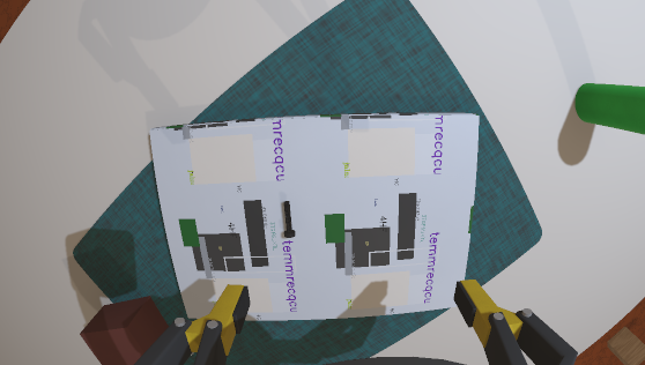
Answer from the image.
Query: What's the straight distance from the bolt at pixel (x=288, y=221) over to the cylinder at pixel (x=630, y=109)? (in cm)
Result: 24.3 centimeters.
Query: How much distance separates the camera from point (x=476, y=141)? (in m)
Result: 0.209 meters.
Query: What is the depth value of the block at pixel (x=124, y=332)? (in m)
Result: 0.211 meters.
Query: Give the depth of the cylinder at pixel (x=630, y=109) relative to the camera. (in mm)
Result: 152 millimeters.
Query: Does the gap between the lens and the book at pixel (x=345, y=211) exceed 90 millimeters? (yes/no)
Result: Yes.
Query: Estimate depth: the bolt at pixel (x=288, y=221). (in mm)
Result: 217 millimeters.
